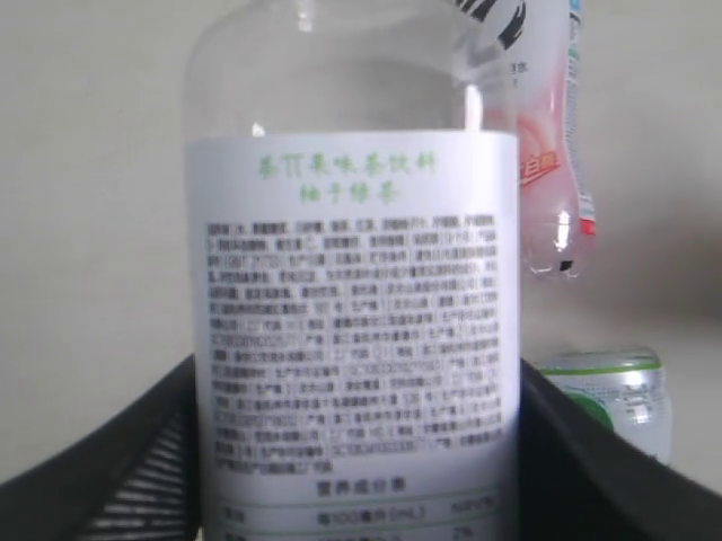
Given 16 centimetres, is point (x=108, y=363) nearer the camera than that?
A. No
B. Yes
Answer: A.
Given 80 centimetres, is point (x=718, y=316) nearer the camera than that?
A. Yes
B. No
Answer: A.
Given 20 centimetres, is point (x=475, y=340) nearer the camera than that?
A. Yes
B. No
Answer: A.
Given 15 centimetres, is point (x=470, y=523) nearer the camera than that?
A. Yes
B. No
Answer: A.
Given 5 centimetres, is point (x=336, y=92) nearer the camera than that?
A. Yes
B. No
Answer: B.
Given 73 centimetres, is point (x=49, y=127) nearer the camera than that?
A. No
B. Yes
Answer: B.
